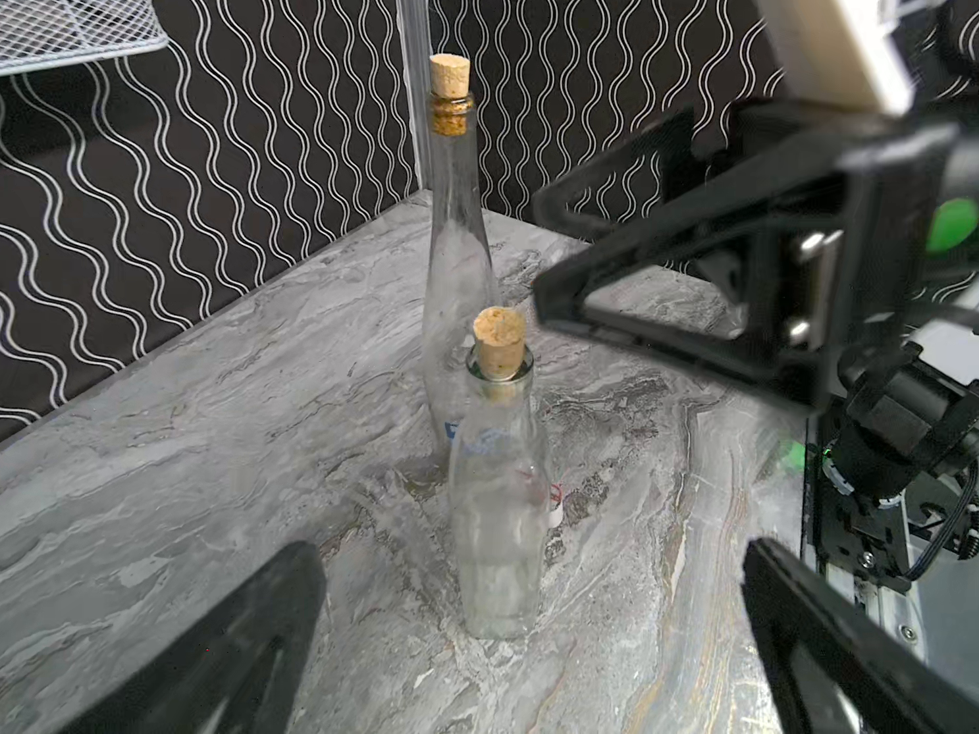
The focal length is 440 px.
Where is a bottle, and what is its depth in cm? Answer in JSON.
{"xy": [461, 293], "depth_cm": 31.3}
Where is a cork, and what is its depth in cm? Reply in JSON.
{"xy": [500, 324], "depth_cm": 17.8}
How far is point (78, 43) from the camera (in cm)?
32.8
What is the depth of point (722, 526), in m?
0.411
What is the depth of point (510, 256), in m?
0.728
